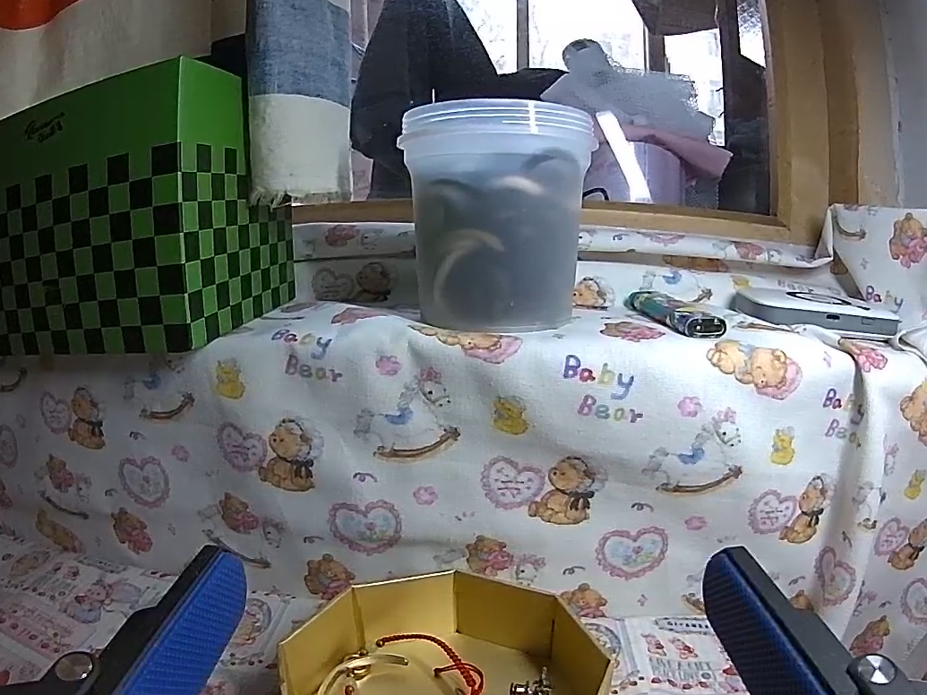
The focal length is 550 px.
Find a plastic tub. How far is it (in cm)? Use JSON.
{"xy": [498, 168], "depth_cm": 22.3}
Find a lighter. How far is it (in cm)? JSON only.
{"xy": [687, 318], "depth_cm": 24.3}
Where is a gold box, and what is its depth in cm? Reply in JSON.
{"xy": [508, 630], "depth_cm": 23.8}
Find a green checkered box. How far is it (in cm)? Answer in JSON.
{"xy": [109, 221], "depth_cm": 19.8}
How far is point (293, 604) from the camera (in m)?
0.26
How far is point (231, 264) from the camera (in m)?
0.25
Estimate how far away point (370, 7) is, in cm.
97.8
